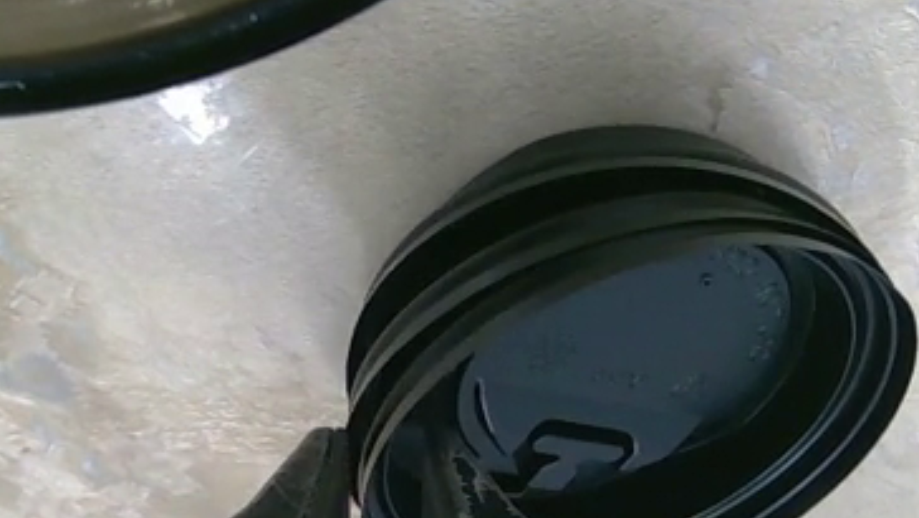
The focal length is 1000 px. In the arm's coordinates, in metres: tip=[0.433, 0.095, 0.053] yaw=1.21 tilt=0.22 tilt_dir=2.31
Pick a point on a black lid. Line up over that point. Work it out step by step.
Black lid: pixel (645, 324)
Going straight down, the gripper lands at: (379, 406)
Offset right in the picture ≈ 0.046 m
Offset up in the picture ≈ 0.002 m
Picture right, in the arm's axes = (cos(yaw), sin(yaw)) = (cos(1.21), sin(1.21)) = (0.353, 0.936)
Picture up, in the arm's axes = (-sin(yaw), cos(yaw)) = (-0.936, 0.353)
Move = offset right × picture right + offset up × picture up = 0.046 × (0.353, 0.936) + 0.002 × (-0.936, 0.353) = (0.014, 0.044) m
New position = tip + move = (0.433, 0.095) + (0.014, 0.044) = (0.447, 0.139) m
Distance to move = √(0.014² + 0.044²) = 0.046 m
Lined up already (within 0.02 m)? 0.046 ≥ 0.02, so no
